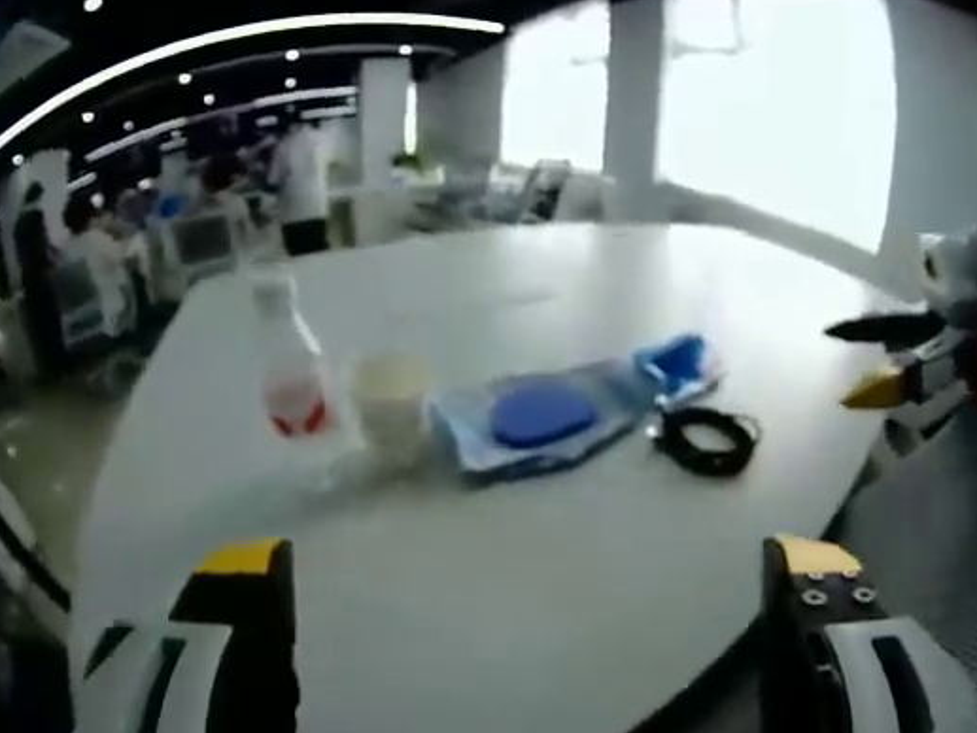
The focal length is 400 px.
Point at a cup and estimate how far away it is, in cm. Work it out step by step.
Position in the image: (390, 384)
Endpoints: (389, 354), (389, 467)
Size in pixels = 467 − 354 = 113 px
Real size ≈ 9.6 cm
Depth = focal length × real size ÷ size in pixels = 400 × 9.6 ÷ 113 = 34.0 cm
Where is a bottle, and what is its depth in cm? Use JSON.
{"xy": [293, 386], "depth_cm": 24.6}
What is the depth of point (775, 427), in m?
0.400
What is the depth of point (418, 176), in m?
3.145
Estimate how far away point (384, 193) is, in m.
2.811
